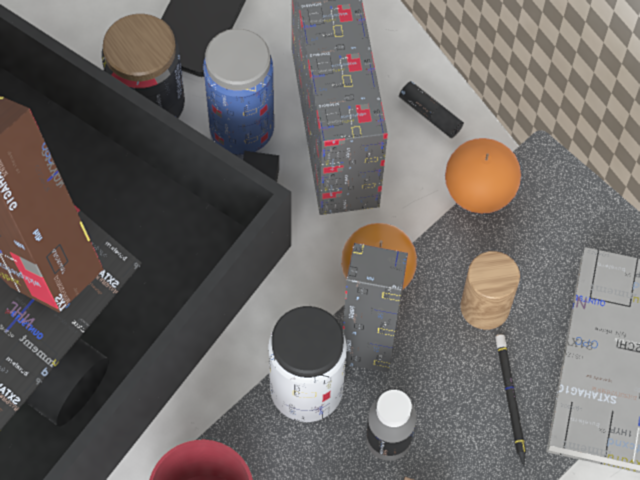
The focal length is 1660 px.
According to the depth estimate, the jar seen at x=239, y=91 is 1.6 m from the camera.
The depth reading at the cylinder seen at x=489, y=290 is 1.5 m.
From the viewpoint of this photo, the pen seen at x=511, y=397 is 1.6 m away.
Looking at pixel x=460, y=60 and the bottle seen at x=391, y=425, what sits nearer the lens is the bottle seen at x=391, y=425.
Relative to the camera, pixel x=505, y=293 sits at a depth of 1.5 m.
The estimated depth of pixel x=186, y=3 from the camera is 1.7 m.
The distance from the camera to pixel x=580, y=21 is 2.0 m.
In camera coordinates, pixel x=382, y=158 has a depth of 1.5 m.
